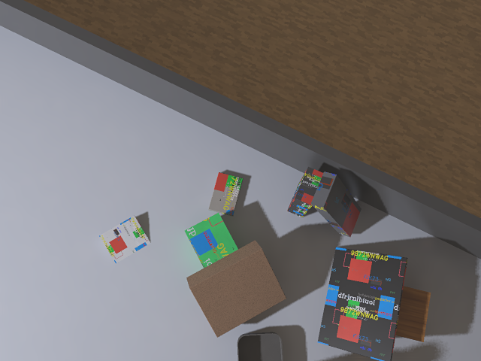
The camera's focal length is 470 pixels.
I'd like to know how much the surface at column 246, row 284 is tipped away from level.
28 degrees
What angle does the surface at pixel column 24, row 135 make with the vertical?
90 degrees
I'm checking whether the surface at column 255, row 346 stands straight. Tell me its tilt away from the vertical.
90 degrees
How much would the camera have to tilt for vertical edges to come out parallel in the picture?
77 degrees
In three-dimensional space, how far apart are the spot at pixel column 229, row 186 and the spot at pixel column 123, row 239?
217 mm
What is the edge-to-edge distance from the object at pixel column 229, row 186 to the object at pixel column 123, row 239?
122 mm
